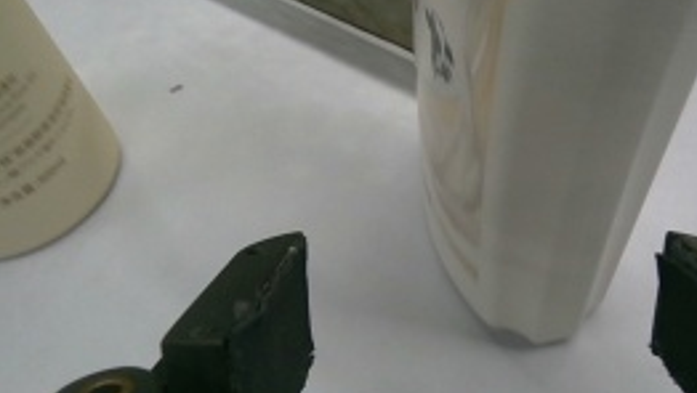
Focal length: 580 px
> Say whether the spot at pixel <498, 1> is located less than 20 centimetres from the camera that shot this.
Yes.
> So how far away from us is the spot at pixel <485, 261> in this picture? Use centimetres. No need to be exact. Say it as you would aloud.
Fifteen centimetres.
> For the spot at pixel <57, 41> and the spot at pixel <262, 155>, whose distance to the camera is larger?
The spot at pixel <57, 41>.
> The spot at pixel <557, 54> closer than the spot at pixel <331, 322>?
Yes.
> how far away is the spot at pixel <27, 120> from the camera in this shot
Use centimetres. No need to be exact. Say it as you would aloud.
Twenty centimetres.
